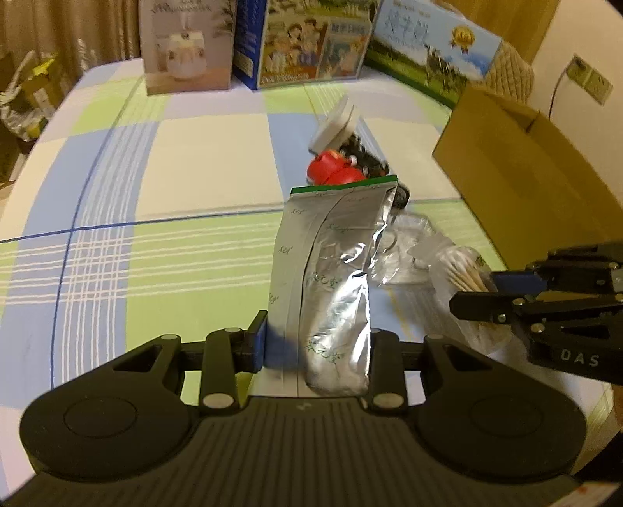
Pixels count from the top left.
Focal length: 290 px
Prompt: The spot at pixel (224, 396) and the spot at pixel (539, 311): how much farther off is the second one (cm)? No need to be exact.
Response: 5 cm.

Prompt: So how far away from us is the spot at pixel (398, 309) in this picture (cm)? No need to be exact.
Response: 24 cm.

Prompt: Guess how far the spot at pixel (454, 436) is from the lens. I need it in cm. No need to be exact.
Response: 4 cm.

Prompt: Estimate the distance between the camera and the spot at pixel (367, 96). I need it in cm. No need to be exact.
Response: 46 cm.

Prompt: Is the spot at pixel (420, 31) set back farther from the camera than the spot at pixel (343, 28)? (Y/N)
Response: Y.

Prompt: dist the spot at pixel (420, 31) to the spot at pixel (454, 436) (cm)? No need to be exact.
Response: 65 cm.

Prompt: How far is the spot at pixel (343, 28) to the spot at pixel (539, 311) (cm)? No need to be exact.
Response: 48 cm.

